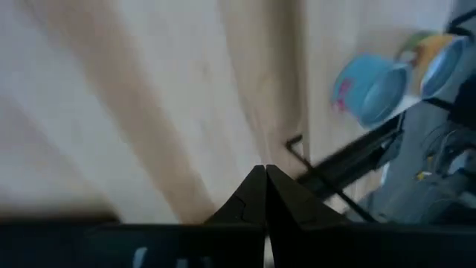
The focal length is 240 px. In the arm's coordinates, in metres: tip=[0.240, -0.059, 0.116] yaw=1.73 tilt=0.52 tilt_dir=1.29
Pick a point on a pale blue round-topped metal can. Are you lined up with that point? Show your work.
Pale blue round-topped metal can: at (372, 82)
Going straight down, the gripper lands at: (182, 83)
Gap right in the image ≈ 0.142 m
Gap up in the image ≈ 0.003 m
Image right, in the arm's axes = (cos(yaw), sin(yaw)) = (cos(1.73), sin(1.73)) = (-0.159, 0.987)
Image up, in the arm's axes = (-sin(yaw), cos(yaw)) = (-0.987, -0.159)
Move = gap right * image right + gap up * image up = 0.142 * (-0.159, 0.987) + 0.003 * (-0.987, -0.159) = (-0.026, 0.140) m
Goal = tip + move = (0.240, -0.059) + (-0.026, 0.140) = (0.214, 0.081) m
Distance to move = sqrt((-0.026)^2 + 0.140^2) = 0.142 m
Lined up (within 0.02 m)? 0.142 >= 0.02, so no
